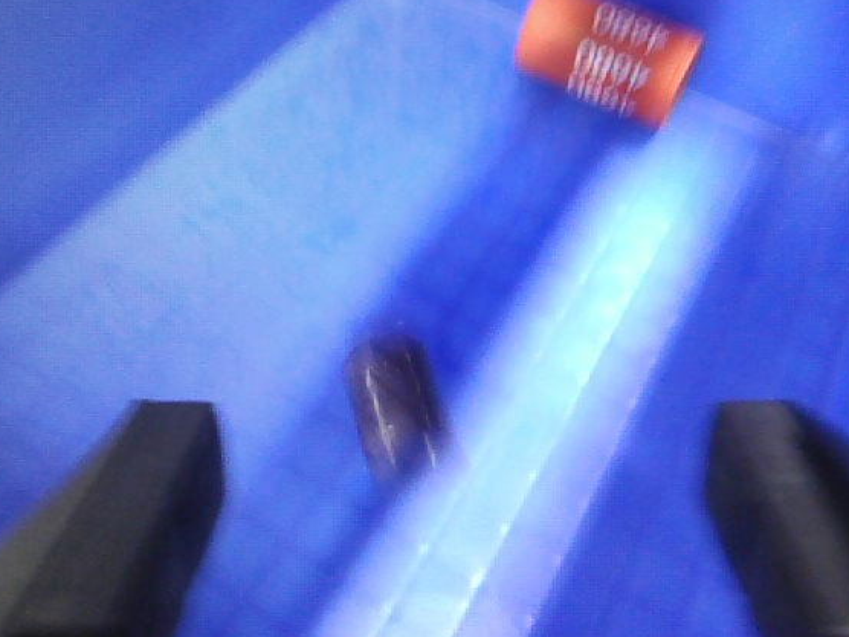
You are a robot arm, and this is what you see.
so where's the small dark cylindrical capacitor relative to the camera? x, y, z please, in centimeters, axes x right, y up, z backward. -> (-2.7, -6.1, -29.0)
